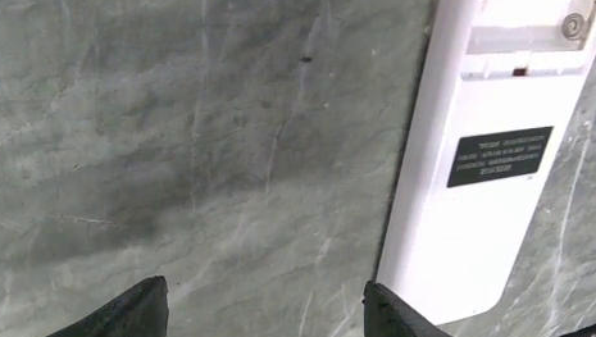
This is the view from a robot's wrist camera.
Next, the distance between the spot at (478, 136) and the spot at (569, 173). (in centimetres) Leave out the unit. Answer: 7.8
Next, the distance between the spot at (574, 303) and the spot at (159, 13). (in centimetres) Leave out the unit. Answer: 24.7
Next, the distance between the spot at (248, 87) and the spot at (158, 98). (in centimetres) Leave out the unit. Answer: 2.4
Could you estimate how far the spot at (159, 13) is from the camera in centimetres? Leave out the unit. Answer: 13.4
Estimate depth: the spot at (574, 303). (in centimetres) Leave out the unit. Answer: 27.6
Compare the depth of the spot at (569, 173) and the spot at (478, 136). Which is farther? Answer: spot at (569, 173)
